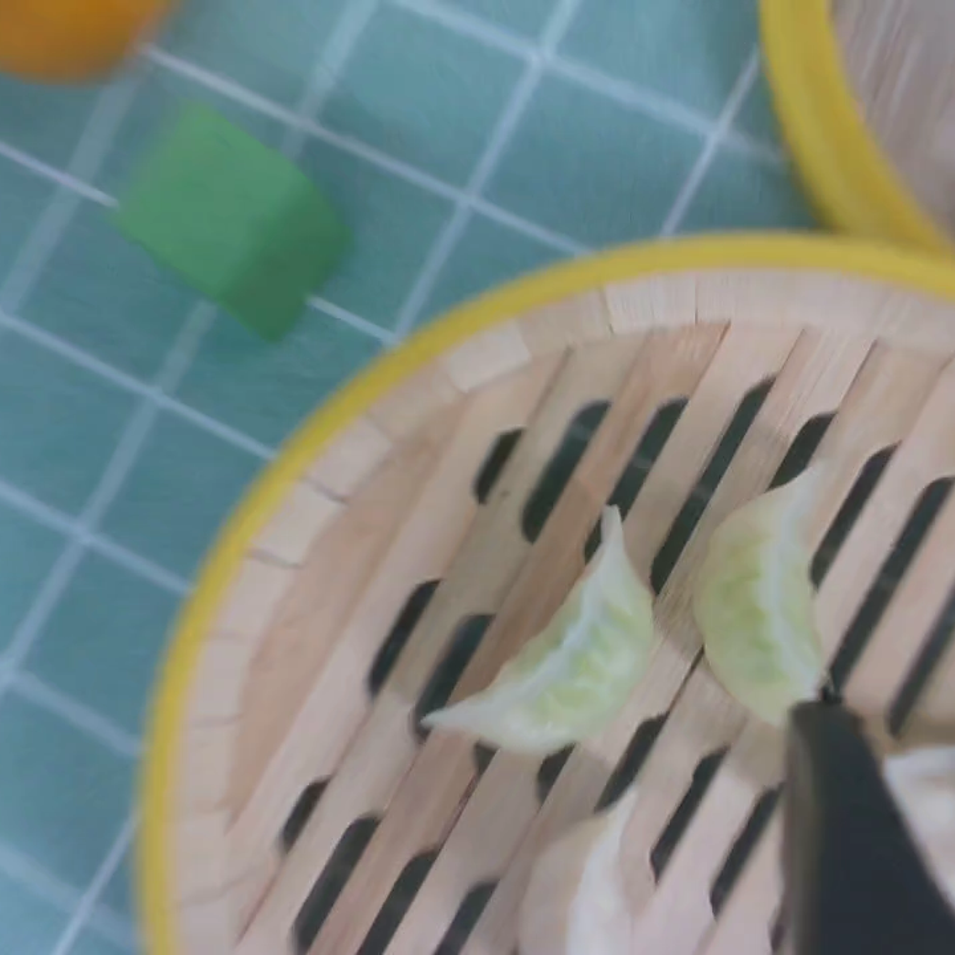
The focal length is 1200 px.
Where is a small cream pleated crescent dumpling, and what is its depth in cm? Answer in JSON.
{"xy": [574, 910], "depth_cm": 25.2}
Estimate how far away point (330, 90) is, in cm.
30.6
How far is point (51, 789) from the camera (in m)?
0.298
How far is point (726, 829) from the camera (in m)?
0.250
